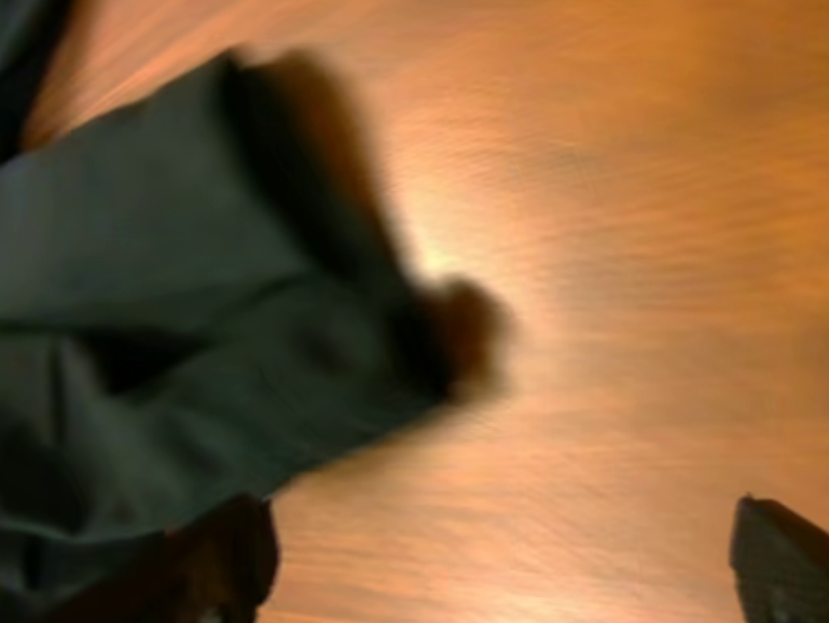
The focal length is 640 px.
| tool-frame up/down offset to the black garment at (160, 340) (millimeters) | down: 51 |
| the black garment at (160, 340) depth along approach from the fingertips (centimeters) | 15 |
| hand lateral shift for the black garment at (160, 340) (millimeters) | left: 138 |
